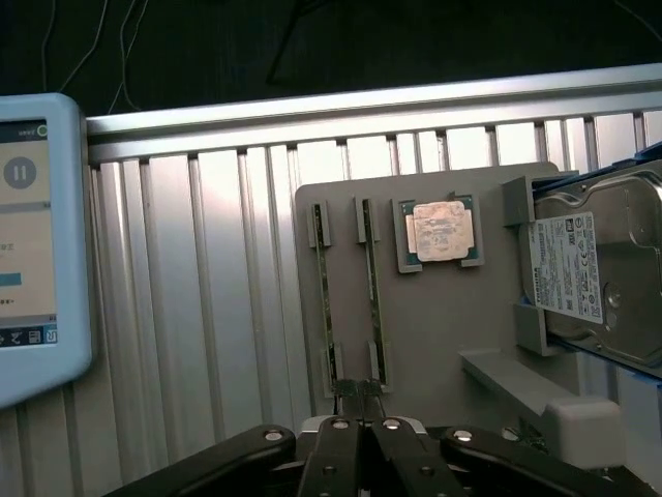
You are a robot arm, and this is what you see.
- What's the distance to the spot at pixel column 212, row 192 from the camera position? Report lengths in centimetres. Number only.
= 32.6
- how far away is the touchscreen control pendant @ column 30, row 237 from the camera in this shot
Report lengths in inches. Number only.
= 11.6
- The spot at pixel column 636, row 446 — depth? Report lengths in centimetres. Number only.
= 32.3
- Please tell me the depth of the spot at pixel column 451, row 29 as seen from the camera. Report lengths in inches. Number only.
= 45.7
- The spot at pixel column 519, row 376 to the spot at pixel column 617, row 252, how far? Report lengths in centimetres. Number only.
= 9.7
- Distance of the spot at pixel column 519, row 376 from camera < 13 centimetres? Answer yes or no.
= no
